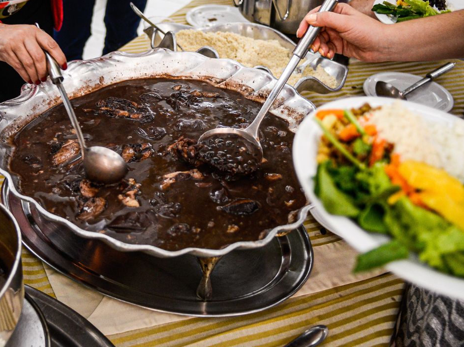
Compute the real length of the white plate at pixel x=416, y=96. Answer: 7.0 in.
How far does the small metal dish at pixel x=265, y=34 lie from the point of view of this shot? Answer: 50.7 in.
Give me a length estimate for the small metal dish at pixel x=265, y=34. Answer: 16.7 in.
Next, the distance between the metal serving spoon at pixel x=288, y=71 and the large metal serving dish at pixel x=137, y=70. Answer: 12.0 in.
